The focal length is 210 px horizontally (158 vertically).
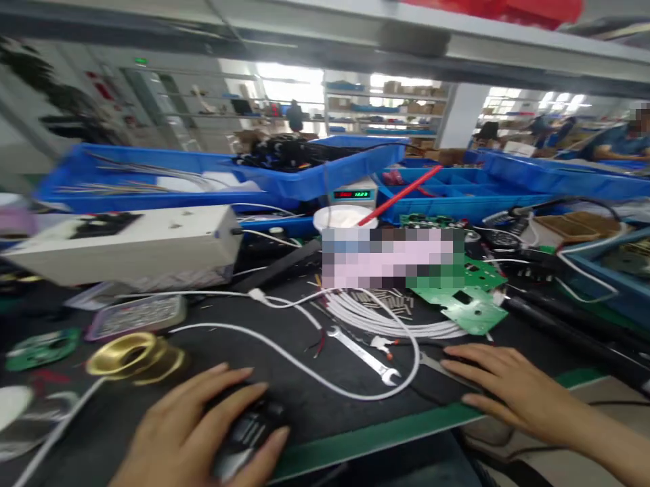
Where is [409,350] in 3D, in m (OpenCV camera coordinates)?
(0.113, 0.192, 0.268)

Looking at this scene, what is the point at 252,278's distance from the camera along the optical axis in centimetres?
37.7

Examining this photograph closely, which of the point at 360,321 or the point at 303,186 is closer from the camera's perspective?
the point at 360,321

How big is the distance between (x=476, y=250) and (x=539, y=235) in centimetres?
16.0

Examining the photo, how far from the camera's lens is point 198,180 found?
0.659 meters

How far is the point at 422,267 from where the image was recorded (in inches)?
12.97

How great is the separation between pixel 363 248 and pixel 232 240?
29.0 centimetres

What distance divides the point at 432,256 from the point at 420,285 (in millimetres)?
68

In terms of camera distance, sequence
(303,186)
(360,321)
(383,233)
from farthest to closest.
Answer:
1. (383,233)
2. (303,186)
3. (360,321)

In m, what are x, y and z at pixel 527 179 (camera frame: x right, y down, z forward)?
(0.562, -0.239, 0.485)

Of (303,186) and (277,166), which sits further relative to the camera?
(277,166)

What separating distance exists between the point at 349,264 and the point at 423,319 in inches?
6.65

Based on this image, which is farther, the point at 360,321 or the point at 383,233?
the point at 383,233

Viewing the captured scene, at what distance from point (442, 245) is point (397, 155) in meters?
0.403

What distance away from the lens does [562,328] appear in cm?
24.7

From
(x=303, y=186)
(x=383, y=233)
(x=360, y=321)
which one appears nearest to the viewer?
(x=360, y=321)

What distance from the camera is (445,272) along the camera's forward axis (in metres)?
0.317

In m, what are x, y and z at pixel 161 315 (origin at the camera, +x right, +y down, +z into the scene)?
(-0.233, 0.140, 0.364)

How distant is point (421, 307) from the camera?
329 mm

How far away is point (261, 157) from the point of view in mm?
517

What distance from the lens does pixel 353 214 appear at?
0.481 m

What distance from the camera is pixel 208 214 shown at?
36.2 cm

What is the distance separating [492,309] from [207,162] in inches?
32.02
